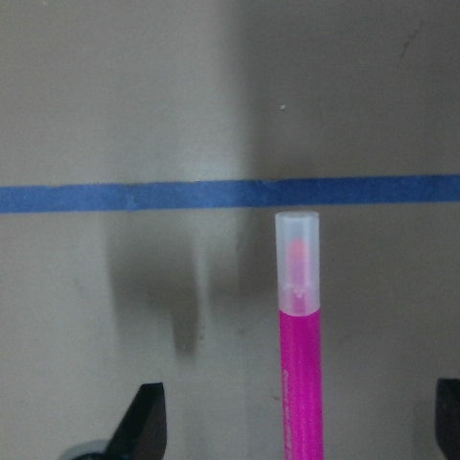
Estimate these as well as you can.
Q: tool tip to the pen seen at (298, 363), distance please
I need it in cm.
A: 1.0 centimetres
